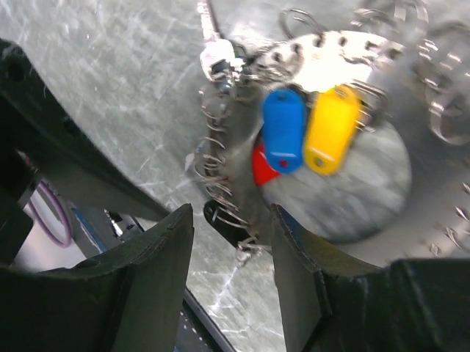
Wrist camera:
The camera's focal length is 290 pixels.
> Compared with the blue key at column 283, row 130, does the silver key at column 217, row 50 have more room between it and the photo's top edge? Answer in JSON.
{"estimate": "no"}
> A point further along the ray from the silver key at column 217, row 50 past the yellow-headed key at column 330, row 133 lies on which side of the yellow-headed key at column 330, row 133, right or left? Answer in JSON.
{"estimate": "right"}
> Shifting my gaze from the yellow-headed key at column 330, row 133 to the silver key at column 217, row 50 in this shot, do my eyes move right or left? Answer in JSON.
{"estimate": "left"}
